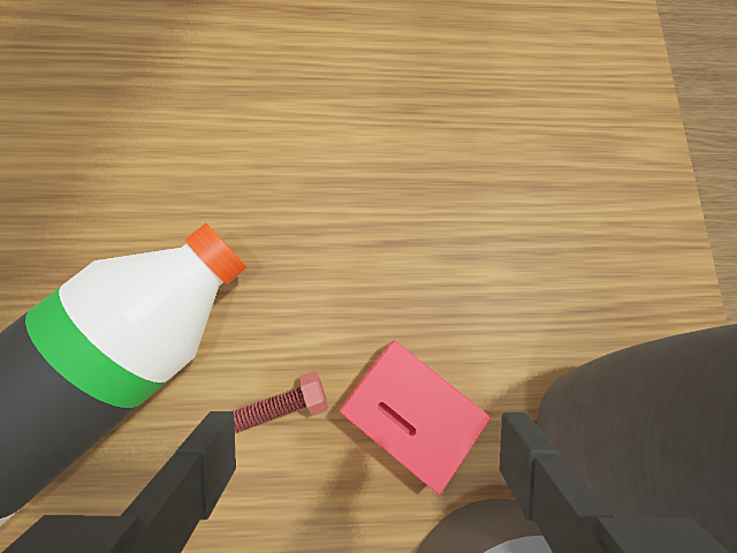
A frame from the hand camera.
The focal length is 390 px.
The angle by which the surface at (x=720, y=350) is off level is 89°.
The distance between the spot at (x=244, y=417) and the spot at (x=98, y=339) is 0.077 m.
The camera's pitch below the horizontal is 77°.
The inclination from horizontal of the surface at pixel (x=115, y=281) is 33°.
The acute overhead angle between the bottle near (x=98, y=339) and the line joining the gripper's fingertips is 44°.
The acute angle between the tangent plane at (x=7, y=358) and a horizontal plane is 14°.
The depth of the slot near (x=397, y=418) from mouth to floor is 0.007 m.
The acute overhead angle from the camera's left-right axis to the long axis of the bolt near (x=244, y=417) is 19°.
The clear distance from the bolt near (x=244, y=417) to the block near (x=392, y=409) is 0.006 m.
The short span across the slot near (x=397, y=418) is 0.004 m.
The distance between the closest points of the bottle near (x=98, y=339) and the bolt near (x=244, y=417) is 0.033 m.
